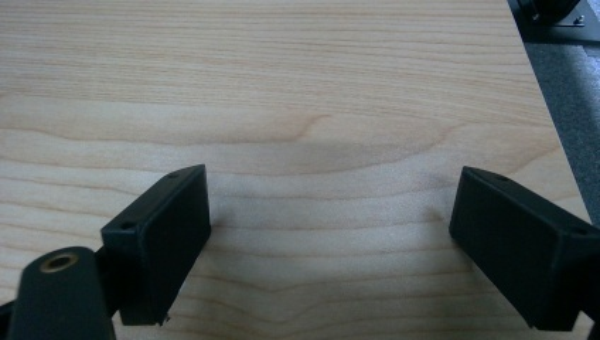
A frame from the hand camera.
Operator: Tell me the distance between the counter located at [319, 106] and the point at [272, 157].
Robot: about 1.2 inches
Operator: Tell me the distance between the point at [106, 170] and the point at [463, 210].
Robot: about 4.8 inches
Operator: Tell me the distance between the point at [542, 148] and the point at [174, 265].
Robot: about 5.3 inches
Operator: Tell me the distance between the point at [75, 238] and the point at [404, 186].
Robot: about 4.5 inches
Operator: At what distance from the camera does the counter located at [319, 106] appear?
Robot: about 5.0 inches
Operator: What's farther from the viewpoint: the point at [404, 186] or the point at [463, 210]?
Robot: the point at [404, 186]
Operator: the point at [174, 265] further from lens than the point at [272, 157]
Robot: no
